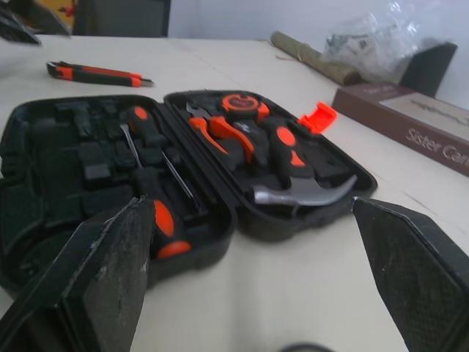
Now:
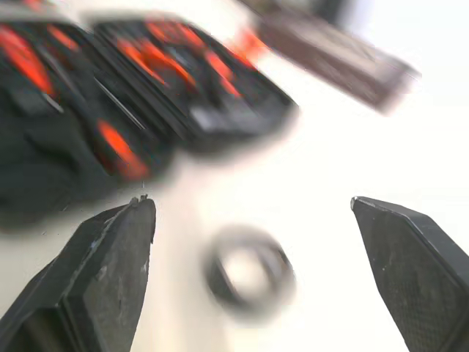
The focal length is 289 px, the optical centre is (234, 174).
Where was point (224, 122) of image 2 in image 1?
[282, 193]
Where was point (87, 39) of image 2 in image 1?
[160, 110]
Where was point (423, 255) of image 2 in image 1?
on the gripper
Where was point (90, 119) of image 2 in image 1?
[142, 186]
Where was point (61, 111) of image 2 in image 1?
[118, 177]
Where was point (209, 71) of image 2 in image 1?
[273, 139]
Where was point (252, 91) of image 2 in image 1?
[319, 160]
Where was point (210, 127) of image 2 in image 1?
[264, 198]
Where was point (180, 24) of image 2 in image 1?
[250, 94]
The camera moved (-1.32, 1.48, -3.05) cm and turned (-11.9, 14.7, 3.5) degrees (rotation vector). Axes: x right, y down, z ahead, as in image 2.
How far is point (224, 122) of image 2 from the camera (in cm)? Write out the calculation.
Match in image 1: (282, 193)
Lens distortion: small
Corrected for the turn = (282, 193) rotated by (11.9, -14.7, -3.5) degrees = (206, 132)
Parallax in x = 206 − 224 = -18 px
Pixels from centre = 206 − 234 = -28 px
Depth = (focal length × move right − pixels from centre × move ahead) / parallax = (289 × (-1.32) − (-28) × (-3.05)) / (-18) = (-381.48 − 85.4) / (-18) = -466.88 / (-18) = 25.9 cm
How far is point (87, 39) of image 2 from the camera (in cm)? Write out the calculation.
Match in image 1: (160, 110)
Lens distortion: small
Corrected for the turn = (160, 110) rotated by (11.9, -14.7, -3.5) degrees = (57, 39)
Parallax in x = 57 − 87 = -30 px
Pixels from centre = 57 − 234 = -177 px
Depth = (focal length × move right − pixels from centre × move ahead) / parallax = (289 × (-1.32) − (-177) × (-3.05)) / (-30) = (-381.48 − 539.85) / (-30) = -921.33 / (-30) = 30.7 cm
